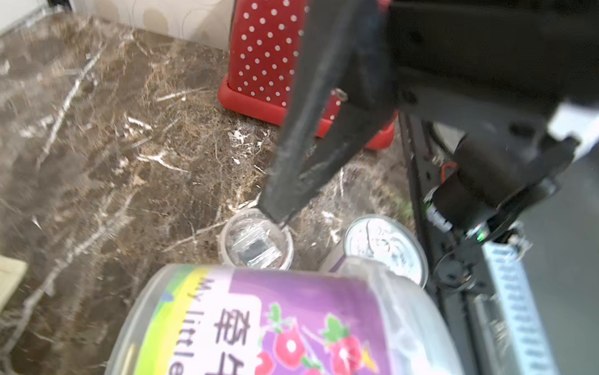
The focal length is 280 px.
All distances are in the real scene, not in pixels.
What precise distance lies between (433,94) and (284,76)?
11.25 inches

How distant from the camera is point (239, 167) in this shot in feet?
1.237

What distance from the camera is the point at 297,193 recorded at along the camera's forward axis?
0.333 feet

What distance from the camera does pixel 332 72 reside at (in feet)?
0.290

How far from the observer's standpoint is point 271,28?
333 mm

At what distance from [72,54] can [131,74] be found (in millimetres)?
110

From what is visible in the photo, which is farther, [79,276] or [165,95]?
[165,95]

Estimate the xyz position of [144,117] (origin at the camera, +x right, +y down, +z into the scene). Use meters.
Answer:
(-0.229, -0.097, 0.383)

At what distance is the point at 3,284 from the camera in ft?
0.738

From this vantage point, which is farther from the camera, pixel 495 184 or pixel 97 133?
pixel 97 133

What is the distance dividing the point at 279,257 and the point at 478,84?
190 millimetres

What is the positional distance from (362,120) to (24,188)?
0.377 m

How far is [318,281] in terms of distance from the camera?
72 mm

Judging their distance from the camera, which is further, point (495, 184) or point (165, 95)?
point (165, 95)

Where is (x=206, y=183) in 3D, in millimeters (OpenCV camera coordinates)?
(-122, -4, 348)

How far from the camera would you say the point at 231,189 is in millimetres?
353

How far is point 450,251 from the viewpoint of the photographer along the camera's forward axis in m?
0.368

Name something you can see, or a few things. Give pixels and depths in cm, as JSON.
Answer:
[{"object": "jar", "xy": [279, 348], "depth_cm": 5.4}]
